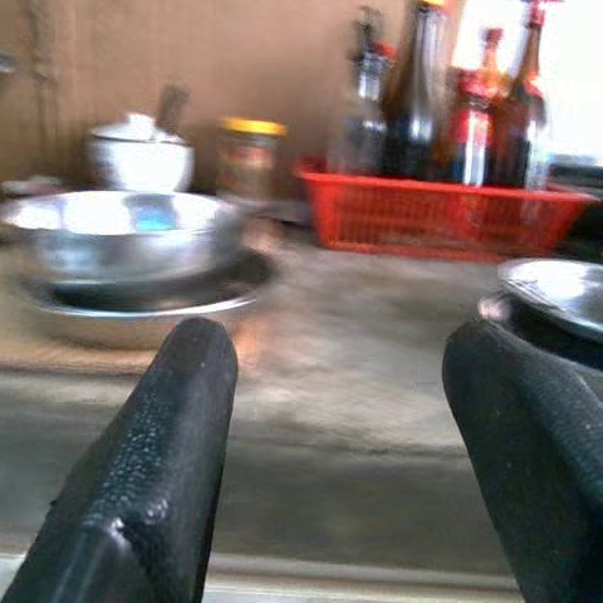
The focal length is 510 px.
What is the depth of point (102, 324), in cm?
26.2
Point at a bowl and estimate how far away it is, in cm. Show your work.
Pixel: (93, 241)
Opposite edges: (16, 243), (240, 243)
Span in pixels = 240 - 16 = 224 px
True span ~ 12.1 cm
Depth = focal length * true span / span in pixels = 510 * 12.1 / 224 = 27.5 cm
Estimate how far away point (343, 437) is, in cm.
23.8
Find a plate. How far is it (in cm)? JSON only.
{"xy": [582, 295], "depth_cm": 35.5}
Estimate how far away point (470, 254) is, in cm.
55.9
